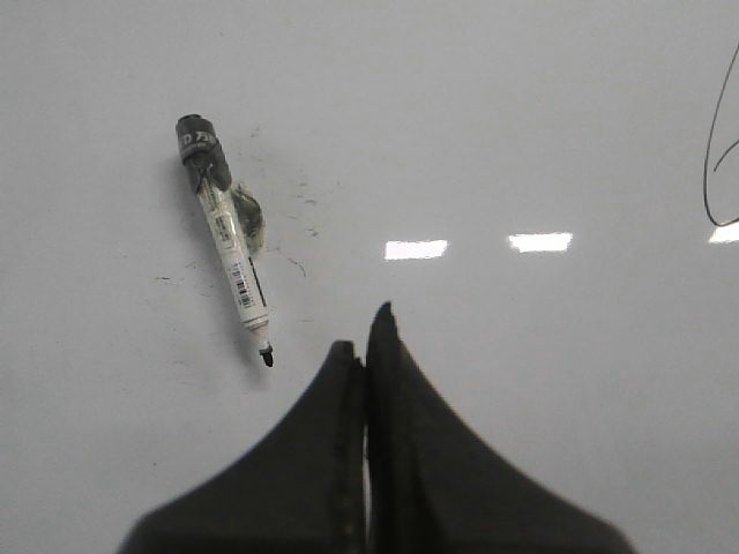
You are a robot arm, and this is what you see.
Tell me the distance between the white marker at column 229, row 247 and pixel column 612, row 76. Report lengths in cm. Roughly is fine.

Roughly 24 centimetres

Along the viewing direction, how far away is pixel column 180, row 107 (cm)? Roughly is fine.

Roughly 32 centimetres

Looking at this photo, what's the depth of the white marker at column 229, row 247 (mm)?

Roughly 296 millimetres

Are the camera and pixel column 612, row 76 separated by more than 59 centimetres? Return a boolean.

False

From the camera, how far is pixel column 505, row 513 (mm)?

Roughly 62 millimetres

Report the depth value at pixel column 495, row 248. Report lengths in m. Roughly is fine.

Roughly 0.33 metres

